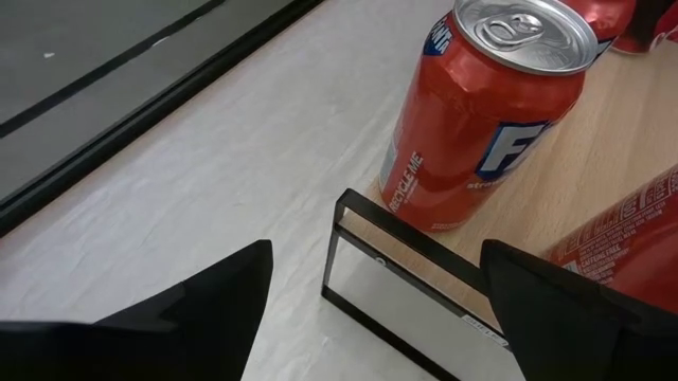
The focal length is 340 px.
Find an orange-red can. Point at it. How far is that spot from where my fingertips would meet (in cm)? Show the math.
Where the fingertips would meet: at (373, 253), depth: about 11.0 cm
Orange-red can: at (482, 111), depth: about 12.5 cm
Forward = object depth - fingertip depth = 12.5 - 11.0 = 1.5 cm
Right of the fingertips: about 4.1 cm
Down from the fingertips: about -4.9 cm
Distance = sqrt(forward^2 + right^2 + down^2) = sqrt(1.5^2 + 4.1^2 + (-4.9)^2) = 6.6 cm
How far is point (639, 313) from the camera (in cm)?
6.0
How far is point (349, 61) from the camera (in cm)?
51.6
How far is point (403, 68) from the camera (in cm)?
52.1
